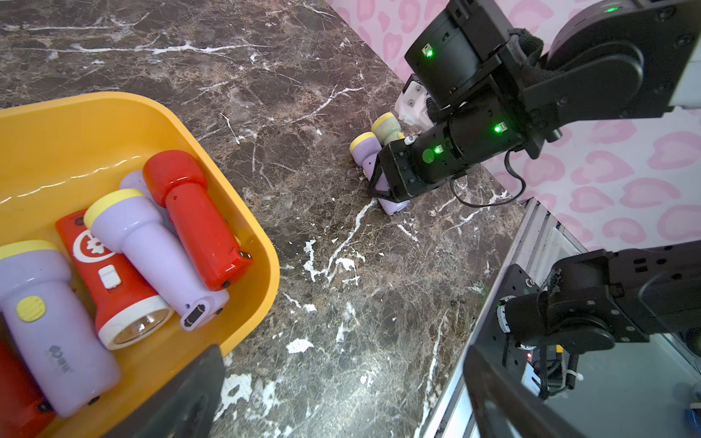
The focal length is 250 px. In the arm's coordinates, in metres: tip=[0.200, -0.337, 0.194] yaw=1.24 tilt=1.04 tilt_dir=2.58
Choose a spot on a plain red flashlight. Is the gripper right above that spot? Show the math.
Plain red flashlight: pixel (197, 219)
Spot straight below the gripper: (277, 365)
Offset right in the picture ≈ -0.088 m
Offset up in the picture ≈ 0.095 m
Picture right, in the arm's axes = (cos(yaw), sin(yaw)) = (cos(1.24), sin(1.24)) = (0.325, 0.946)
Picture up, in the arm's axes = (-sin(yaw), cos(yaw)) = (-0.946, 0.325)
Move = offset right × picture right + offset up × picture up = -0.088 × (0.325, 0.946) + 0.095 × (-0.946, 0.325) = (-0.118, -0.052) m
Target = tip + move = (0.200, -0.337) + (-0.118, -0.052) = (0.082, -0.389) m
Length of the move = √((-0.118)² + (-0.052)²) = 0.129 m
Lined up (within 0.02 m)? 0.129 ≥ 0.02, so no
